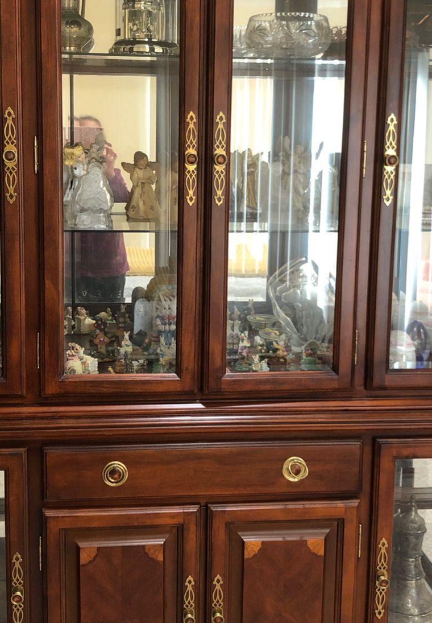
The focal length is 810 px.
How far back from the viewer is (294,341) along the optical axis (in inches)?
75.8

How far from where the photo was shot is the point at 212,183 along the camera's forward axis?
1786 mm

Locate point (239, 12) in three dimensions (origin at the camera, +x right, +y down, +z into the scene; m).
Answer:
(0.05, -0.66, 1.77)

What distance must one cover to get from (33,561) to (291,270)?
2.94 ft

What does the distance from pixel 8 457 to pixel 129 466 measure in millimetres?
273

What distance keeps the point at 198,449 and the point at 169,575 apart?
0.31 m

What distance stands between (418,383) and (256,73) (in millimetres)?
812

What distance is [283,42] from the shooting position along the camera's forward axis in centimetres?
183

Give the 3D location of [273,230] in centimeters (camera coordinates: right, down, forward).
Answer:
(13, -19, 189)

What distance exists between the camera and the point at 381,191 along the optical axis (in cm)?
184

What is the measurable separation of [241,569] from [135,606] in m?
0.26

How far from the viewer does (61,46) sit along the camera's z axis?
172 centimetres

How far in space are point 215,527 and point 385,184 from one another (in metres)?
0.88

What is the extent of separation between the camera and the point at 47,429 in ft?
5.90

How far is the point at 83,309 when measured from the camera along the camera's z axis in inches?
72.8

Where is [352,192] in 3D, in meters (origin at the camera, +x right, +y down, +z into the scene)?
(0.31, -0.27, 1.84)

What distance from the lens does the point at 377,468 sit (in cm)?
195

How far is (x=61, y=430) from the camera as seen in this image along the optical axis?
180cm
